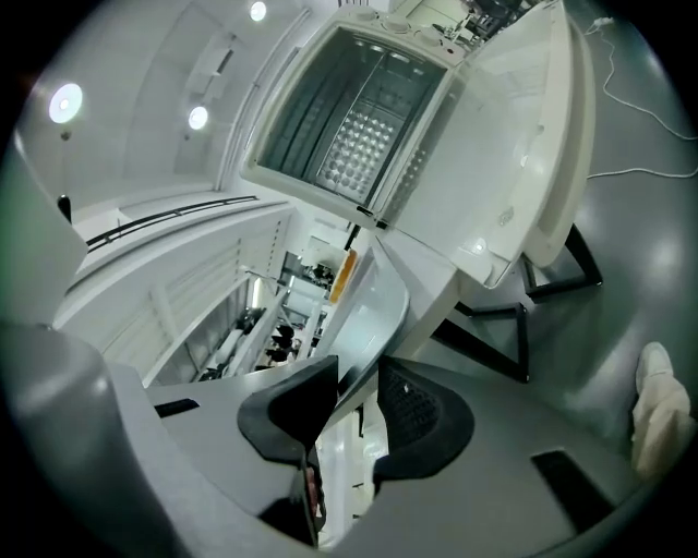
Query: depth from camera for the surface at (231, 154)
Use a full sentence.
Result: From where the picture was taken, the surface at (231, 154) is about 3091 mm away.
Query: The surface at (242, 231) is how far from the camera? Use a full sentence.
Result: The range from the camera to the surface at (242, 231) is 2360 mm.
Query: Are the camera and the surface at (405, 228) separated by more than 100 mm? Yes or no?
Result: yes
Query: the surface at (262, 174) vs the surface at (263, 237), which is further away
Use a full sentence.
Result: Between the surface at (262, 174) and the surface at (263, 237), the object deeper in the scene is the surface at (263, 237).
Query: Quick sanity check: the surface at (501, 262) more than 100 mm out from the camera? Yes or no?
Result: no
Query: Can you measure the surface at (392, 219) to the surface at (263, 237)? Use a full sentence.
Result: The distance of the surface at (392, 219) from the surface at (263, 237) is about 4059 mm.
